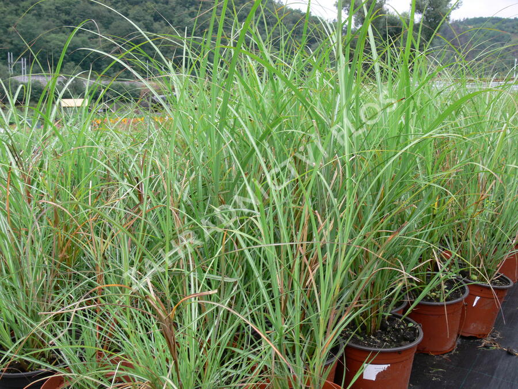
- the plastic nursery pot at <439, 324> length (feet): 0.7
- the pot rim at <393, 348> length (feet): 0.5
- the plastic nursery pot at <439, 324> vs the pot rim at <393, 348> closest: pot rim
